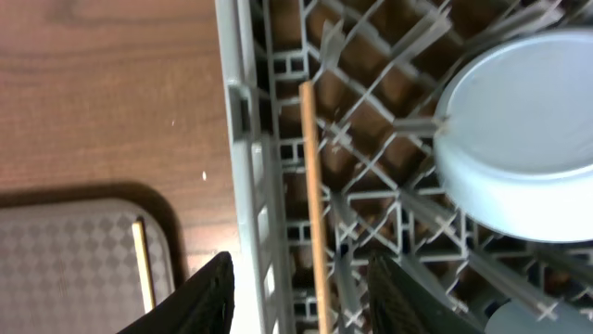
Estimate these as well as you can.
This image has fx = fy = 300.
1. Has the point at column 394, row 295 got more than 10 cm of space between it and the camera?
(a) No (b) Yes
(a) No
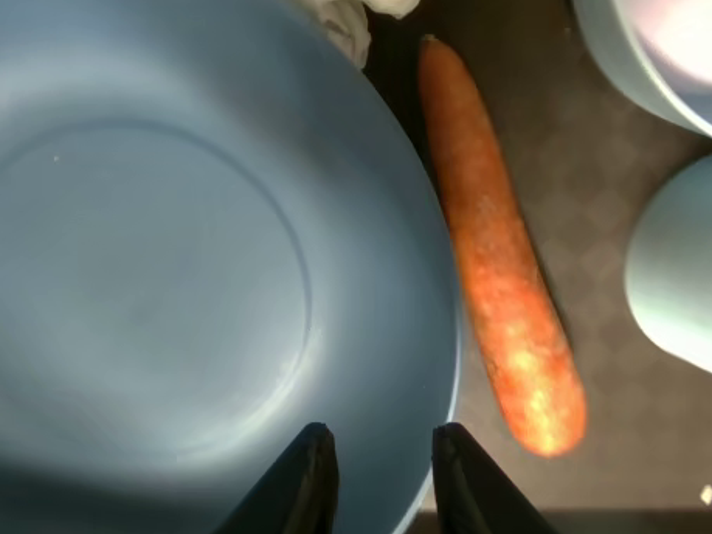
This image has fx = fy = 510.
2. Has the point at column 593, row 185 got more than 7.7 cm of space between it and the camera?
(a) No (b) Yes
(b) Yes
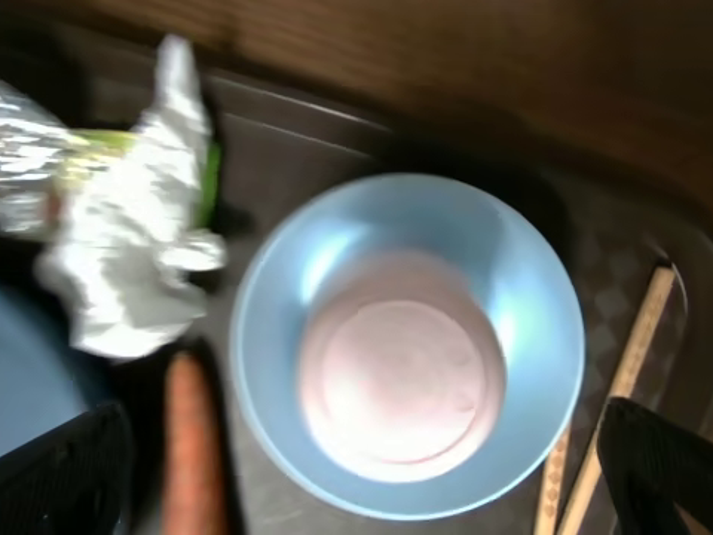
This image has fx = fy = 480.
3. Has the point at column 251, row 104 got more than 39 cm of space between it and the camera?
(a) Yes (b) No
(b) No
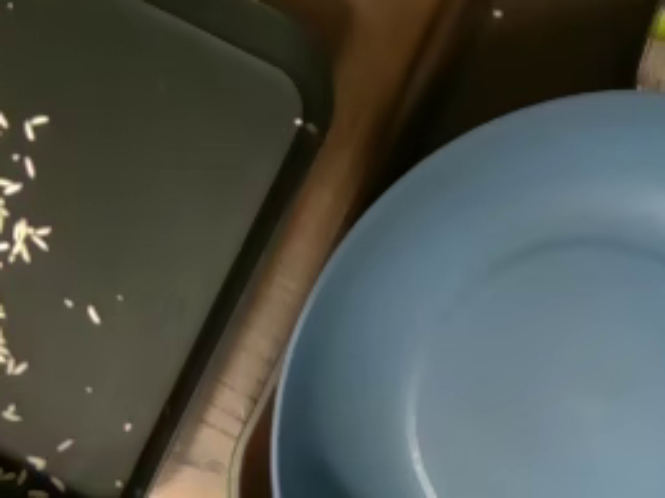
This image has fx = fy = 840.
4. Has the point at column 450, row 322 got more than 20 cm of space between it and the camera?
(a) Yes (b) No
(a) Yes
